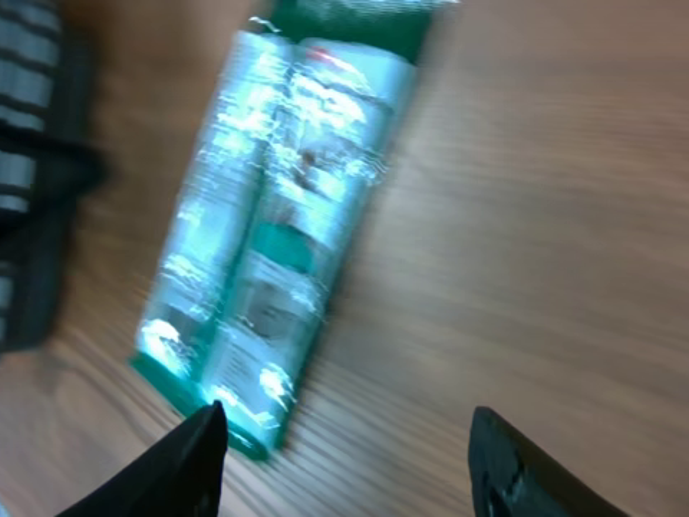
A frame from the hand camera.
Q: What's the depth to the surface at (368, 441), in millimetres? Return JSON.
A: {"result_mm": 257}
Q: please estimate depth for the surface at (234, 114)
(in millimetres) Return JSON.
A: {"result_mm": 312}
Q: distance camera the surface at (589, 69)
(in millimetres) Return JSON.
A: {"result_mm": 208}
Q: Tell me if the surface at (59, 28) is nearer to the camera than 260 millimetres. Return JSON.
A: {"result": false}
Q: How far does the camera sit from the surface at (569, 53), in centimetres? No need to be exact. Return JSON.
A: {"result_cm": 21}
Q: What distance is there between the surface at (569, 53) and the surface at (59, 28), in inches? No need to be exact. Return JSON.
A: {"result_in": 16}
